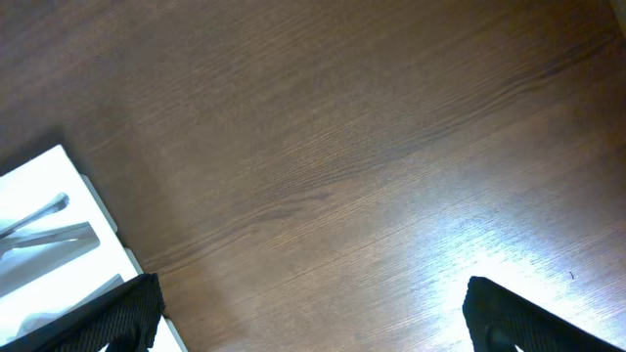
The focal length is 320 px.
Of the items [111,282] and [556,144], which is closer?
[556,144]

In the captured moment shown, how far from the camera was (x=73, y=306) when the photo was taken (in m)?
0.40

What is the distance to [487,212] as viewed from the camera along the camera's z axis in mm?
375

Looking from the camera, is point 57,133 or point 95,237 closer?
point 95,237

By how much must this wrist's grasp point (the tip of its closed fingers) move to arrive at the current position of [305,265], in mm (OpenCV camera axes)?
(-5, 76, 293)

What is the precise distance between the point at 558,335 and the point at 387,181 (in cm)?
31.8

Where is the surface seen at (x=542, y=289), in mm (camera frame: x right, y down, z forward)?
(282, 140, 381)

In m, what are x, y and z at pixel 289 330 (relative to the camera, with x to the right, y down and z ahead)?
(-0.026, 0.194, 0.396)

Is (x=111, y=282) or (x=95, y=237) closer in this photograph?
(x=95, y=237)

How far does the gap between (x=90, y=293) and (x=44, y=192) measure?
136mm

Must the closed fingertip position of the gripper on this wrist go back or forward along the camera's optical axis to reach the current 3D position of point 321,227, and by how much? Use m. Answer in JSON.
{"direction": "forward", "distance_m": 0.288}

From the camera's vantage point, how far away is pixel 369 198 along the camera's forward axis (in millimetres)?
377

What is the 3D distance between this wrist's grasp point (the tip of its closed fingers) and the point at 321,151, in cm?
28.7

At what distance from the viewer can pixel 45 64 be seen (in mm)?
375

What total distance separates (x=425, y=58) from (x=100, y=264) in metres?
0.46

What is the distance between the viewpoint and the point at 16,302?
398 mm

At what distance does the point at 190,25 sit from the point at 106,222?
0.788 feet

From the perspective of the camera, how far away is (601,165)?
0.36 meters

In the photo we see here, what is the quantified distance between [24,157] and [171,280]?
0.770 ft

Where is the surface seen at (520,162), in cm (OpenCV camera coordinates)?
(24.6, -1.4, 36.8)

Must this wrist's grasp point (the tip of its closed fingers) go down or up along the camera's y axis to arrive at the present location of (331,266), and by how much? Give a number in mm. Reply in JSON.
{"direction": "down", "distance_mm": 77}

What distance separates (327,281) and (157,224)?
219 millimetres

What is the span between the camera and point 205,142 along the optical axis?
377 millimetres

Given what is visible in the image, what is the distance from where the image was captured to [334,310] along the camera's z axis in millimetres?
392

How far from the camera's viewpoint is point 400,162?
372 mm
